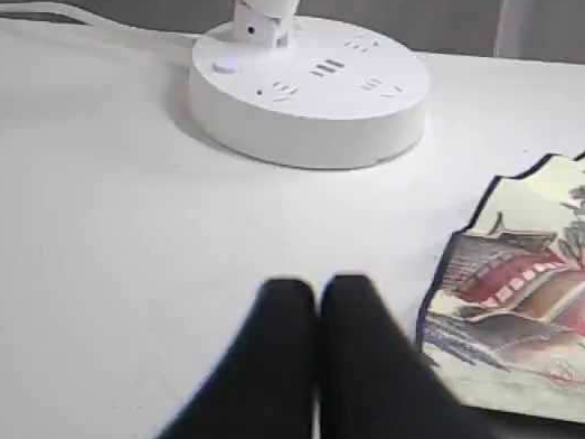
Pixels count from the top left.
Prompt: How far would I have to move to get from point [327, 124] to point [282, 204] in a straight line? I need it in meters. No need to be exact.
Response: 0.05

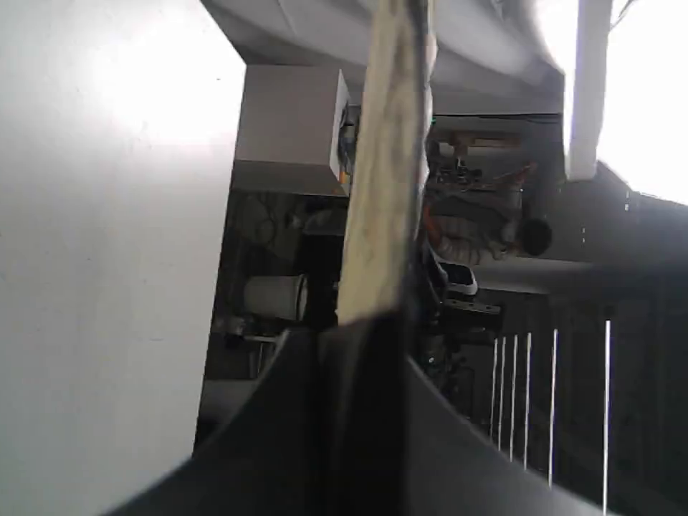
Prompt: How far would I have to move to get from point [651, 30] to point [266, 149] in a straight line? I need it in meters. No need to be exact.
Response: 1.33

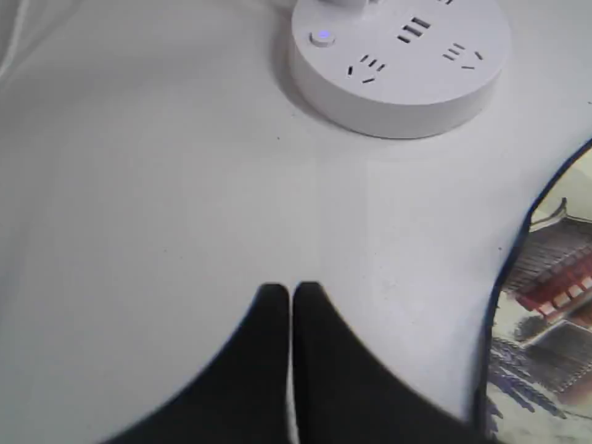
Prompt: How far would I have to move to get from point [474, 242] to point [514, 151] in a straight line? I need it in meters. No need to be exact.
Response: 0.08

